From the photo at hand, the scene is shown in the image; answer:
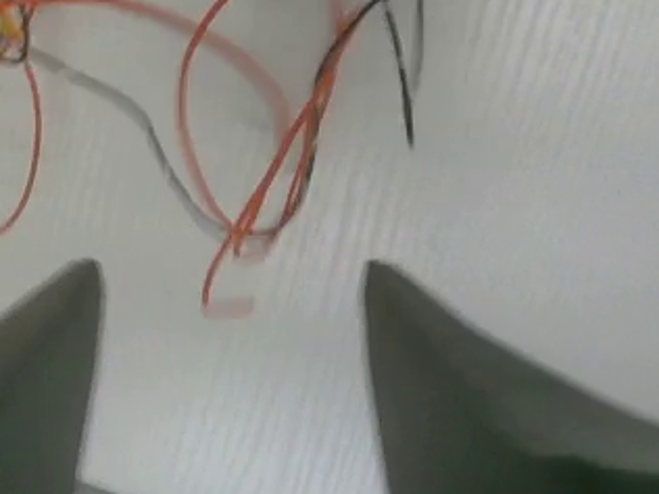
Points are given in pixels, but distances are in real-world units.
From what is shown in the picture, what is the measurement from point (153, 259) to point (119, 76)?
2.65 inches

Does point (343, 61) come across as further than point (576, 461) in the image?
Yes

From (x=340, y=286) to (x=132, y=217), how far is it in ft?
0.26

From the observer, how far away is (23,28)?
0.26m

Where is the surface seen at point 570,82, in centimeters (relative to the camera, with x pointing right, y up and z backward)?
(7.3, 5.1, -25.3)

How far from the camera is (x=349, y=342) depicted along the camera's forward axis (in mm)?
301

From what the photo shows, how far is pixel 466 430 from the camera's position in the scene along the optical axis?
3.27 inches

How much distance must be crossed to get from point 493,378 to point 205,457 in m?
0.24

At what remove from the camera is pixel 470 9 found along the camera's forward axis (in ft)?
0.81

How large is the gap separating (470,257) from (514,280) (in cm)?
1.6

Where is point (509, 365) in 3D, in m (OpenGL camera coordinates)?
(0.021, -0.014, -0.102)

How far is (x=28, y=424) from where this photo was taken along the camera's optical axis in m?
0.09

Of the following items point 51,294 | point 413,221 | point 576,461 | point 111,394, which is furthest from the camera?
point 111,394

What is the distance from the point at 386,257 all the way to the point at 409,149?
41 millimetres

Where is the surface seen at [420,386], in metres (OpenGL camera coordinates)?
(0.011, -0.017, -0.101)

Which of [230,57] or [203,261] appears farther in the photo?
[203,261]

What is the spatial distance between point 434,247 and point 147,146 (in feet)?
0.34

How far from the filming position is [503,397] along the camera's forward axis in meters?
0.09

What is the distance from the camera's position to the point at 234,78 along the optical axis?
26.2 cm

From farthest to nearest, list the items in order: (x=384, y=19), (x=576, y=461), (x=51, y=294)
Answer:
(x=384, y=19) > (x=51, y=294) > (x=576, y=461)

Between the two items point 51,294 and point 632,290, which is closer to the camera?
point 51,294

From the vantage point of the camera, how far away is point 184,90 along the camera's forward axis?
26.5cm

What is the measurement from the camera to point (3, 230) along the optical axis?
289 millimetres
